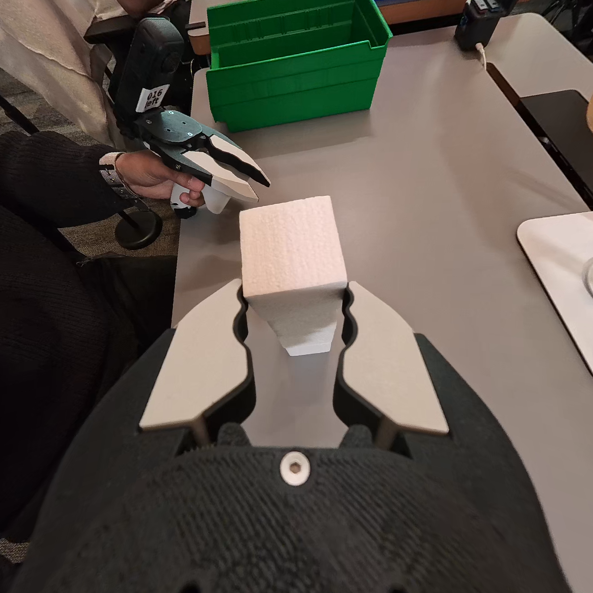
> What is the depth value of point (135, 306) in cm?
42.7 cm
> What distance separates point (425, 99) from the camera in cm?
45.7 cm
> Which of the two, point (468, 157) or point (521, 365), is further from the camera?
Point (468, 157)
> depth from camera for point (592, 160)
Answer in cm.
37.1 cm
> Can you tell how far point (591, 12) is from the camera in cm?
148.6 cm
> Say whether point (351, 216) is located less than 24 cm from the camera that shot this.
Nope
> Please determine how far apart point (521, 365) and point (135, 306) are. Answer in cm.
54.7 cm
